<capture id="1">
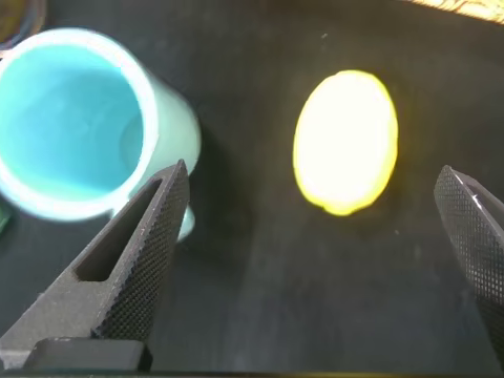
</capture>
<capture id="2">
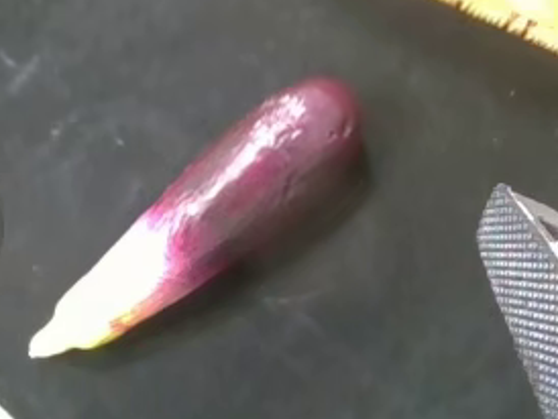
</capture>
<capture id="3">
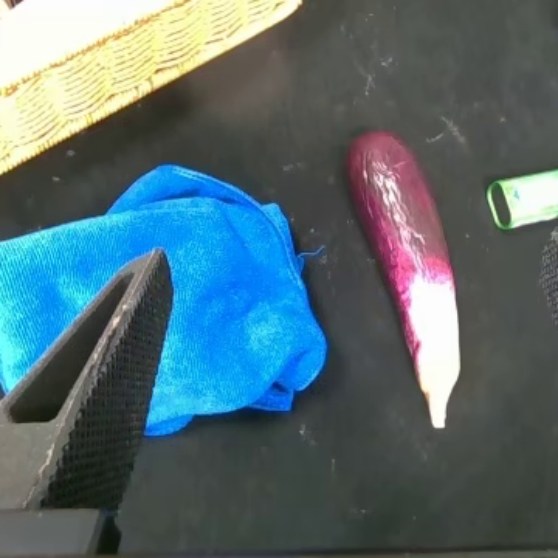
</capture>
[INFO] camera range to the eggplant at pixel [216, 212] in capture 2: 26 cm
